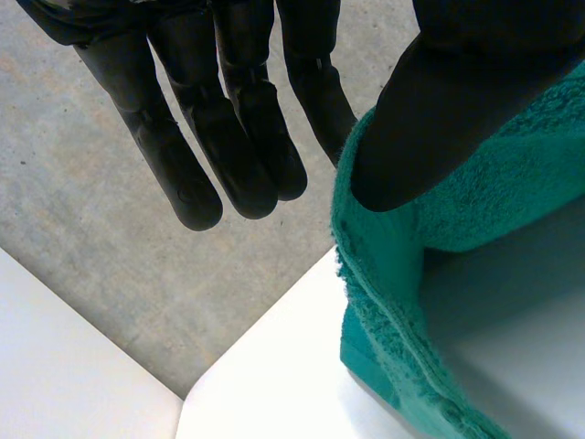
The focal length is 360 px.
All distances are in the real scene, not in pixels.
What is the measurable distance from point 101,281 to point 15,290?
119 mm

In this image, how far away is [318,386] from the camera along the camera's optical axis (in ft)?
1.209

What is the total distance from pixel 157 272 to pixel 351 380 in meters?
0.419

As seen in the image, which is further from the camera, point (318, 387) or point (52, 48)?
point (52, 48)

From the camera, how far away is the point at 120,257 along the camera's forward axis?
617 millimetres

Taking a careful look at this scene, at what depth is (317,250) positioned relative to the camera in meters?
0.673

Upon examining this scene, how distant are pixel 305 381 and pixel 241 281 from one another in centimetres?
29.4

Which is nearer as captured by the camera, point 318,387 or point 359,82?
point 318,387

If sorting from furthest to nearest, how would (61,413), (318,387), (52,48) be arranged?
(52,48)
(61,413)
(318,387)

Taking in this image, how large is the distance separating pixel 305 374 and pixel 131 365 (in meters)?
0.369

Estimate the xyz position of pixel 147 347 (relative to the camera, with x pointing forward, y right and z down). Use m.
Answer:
(0.641, -0.262, 0.224)

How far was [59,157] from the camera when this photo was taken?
58.4 centimetres

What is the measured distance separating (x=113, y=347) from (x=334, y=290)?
1.309 ft

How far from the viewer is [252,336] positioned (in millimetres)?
624

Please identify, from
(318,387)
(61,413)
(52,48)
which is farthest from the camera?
(52,48)

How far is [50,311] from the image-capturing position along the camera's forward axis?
56.6 centimetres

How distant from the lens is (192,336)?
2.140 ft

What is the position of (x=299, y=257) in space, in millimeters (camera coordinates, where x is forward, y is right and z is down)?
(670, 11, 65)

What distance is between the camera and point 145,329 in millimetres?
637

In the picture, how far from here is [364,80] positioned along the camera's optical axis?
655mm

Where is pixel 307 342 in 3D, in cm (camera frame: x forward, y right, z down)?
(45.6, 1.8, 15.3)

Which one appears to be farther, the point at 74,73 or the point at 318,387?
the point at 74,73

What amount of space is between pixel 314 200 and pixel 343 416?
41.2 cm
